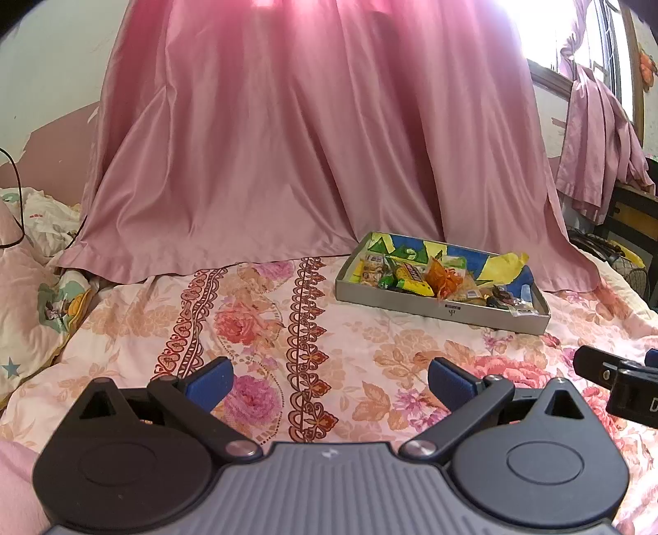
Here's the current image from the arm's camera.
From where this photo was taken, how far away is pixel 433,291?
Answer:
Depth: 44.9 cm.
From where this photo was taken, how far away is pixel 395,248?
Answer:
Depth: 65.8 cm.
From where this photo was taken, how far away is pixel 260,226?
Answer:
Depth: 65.0 cm.
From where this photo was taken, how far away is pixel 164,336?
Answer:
Depth: 36.6 cm.
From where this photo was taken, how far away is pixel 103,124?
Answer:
Depth: 40.5 cm.
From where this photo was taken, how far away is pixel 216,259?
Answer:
Depth: 54.6 cm.
